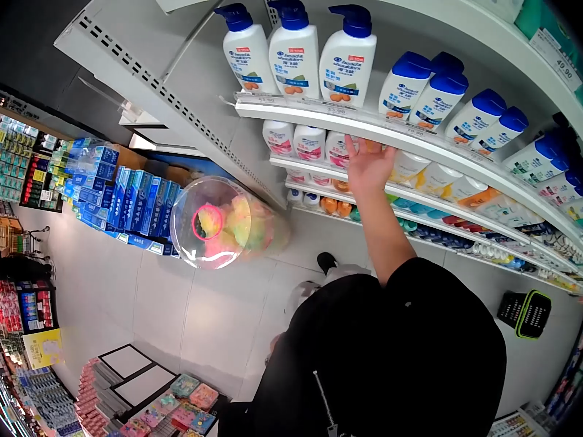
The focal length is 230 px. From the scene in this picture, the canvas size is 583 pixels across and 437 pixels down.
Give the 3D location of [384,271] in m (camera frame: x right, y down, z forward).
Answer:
(0.184, 0.103, 0.404)

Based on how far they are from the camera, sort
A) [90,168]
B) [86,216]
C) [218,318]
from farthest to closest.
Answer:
[218,318] > [86,216] > [90,168]

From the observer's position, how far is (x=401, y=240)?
38.9cm

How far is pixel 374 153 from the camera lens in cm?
45.8

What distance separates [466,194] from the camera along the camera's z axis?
20.00 inches

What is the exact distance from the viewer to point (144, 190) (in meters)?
0.662

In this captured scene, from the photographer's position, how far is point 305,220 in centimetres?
141.1

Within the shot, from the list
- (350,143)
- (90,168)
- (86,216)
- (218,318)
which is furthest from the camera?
(218,318)

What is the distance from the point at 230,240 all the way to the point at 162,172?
49.1 cm

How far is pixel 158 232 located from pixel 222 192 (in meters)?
0.429

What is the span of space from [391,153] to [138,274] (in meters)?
1.972

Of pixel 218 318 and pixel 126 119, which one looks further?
pixel 218 318

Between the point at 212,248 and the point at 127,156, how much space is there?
49.9 centimetres

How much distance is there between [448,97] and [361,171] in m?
0.225

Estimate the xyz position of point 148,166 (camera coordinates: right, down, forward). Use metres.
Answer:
(-0.626, -0.234, 0.823)

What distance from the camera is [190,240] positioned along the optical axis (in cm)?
86.5

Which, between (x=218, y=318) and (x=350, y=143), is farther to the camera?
(x=218, y=318)

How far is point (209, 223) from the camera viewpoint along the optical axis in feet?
2.705

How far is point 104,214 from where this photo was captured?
614 mm

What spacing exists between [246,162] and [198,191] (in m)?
0.340

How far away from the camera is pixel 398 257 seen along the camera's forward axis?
0.389 metres

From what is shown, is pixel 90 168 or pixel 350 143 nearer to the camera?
pixel 350 143

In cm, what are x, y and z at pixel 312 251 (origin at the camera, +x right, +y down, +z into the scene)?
(13.3, 20.5, 140.7)
